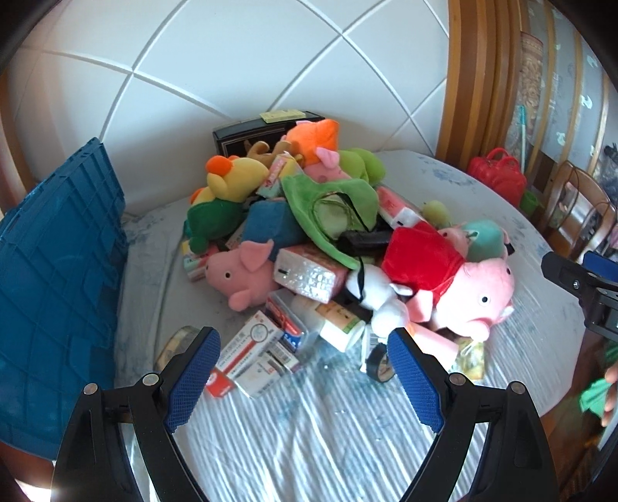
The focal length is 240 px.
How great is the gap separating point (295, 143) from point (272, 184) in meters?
0.14

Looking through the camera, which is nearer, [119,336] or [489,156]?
[119,336]

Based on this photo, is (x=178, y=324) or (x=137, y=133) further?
(x=137, y=133)

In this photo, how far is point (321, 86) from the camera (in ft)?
1.89

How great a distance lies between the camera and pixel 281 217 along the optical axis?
350mm

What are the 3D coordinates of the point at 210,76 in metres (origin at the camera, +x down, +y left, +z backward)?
(-0.501, 0.252, -0.452)

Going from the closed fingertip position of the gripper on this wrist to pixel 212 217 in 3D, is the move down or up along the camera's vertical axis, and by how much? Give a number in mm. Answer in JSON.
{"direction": "up", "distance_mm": 115}

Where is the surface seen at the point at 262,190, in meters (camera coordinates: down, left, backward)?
(-0.126, 0.072, -0.392)

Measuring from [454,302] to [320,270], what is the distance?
7.06 inches

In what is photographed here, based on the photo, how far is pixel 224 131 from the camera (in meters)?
0.51

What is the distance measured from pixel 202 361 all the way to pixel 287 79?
725 millimetres

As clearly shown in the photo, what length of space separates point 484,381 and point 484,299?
0.16 m

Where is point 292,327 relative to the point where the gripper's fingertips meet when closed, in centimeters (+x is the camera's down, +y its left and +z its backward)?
(4.7, 1.6, -17.1)

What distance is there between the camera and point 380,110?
69.1 centimetres

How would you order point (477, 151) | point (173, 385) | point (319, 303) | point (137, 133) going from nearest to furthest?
point (173, 385)
point (319, 303)
point (137, 133)
point (477, 151)

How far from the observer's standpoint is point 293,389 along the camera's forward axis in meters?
0.29

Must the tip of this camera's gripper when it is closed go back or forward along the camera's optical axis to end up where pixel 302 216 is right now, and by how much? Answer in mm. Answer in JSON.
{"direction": "forward", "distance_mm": 169}

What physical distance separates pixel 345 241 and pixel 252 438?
306 millimetres

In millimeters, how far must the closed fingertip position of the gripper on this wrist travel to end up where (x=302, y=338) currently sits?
175

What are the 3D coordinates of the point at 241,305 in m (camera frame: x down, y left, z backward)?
(0.059, 0.089, -0.327)

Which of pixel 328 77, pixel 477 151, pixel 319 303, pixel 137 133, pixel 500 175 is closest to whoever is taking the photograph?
pixel 319 303

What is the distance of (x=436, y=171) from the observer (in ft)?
2.26

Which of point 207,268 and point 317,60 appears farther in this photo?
point 317,60

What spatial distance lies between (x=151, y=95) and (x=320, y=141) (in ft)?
1.60

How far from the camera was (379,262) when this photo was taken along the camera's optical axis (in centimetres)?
36.7

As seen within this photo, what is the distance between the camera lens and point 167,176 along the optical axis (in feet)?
1.99

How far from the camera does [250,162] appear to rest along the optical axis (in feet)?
1.23
